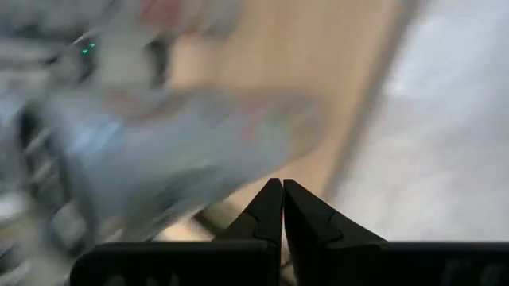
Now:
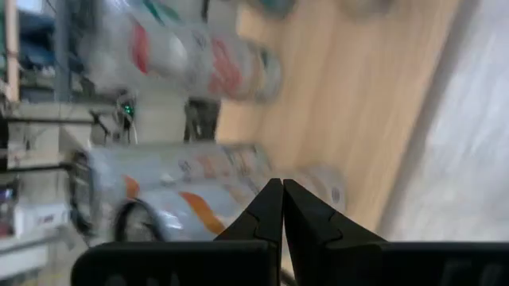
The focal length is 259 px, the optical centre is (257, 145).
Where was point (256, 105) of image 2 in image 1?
[208, 39]
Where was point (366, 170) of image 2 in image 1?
[323, 113]
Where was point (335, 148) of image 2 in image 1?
[292, 89]
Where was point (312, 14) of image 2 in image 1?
out of view
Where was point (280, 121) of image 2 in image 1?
[234, 59]
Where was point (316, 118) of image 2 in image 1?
[273, 55]
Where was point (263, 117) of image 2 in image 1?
[216, 53]
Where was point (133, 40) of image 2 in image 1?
out of view
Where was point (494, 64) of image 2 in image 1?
out of view
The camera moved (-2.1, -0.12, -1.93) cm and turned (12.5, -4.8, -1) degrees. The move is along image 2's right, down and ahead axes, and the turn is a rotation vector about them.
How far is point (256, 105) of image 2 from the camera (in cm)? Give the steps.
Same point in image 1: (208, 39)
Lens distortion: small
Corrected for the turn = (208, 39) rotated by (-12.5, 4.8, 1) degrees = (234, 101)
Shift in x = 234 - 256 = -22 px
Pixels from centre = 234 - 257 = -23 px
Depth = (focal length * move right - pixels from centre * move ahead) / shift = (259 * (-2.1) - (-23) * (-1.93)) / (-22) = (-543.9 - 44.39) / (-22) = -588.29 / (-22) = 26.7 cm
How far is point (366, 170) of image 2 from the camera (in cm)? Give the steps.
Same point in image 1: (323, 113)
Lens distortion: small
Corrected for the turn = (323, 113) rotated by (-12.5, 4.8, 1) degrees = (347, 171)
Shift in x = 347 - 366 = -19 px
Pixels from centre = 347 - 257 = 90 px
Depth = (focal length * move right - pixels from centre * move ahead) / shift = (259 * (-2.1) - 90 * (-1.93)) / (-19) = (-543.9 - (-173.7)) / (-19) = -370.2 / (-19) = 19.5 cm
